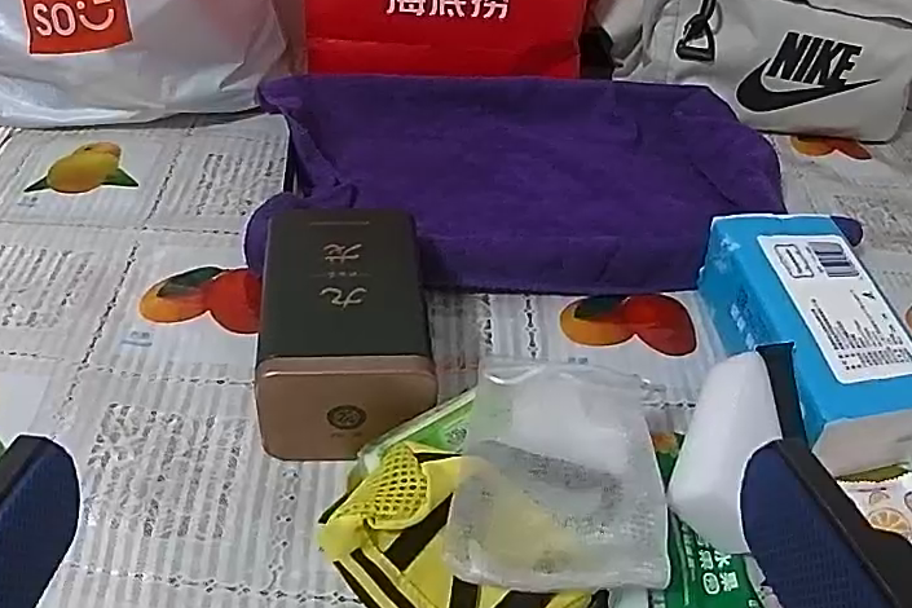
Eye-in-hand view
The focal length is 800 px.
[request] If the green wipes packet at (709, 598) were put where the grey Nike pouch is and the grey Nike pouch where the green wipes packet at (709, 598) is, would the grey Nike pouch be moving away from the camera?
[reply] no
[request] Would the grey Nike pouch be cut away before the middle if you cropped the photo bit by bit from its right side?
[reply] yes
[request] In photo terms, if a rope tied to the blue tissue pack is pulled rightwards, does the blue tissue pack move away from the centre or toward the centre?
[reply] away from the centre
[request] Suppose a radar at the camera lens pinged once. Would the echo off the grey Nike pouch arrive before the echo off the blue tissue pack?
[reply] no
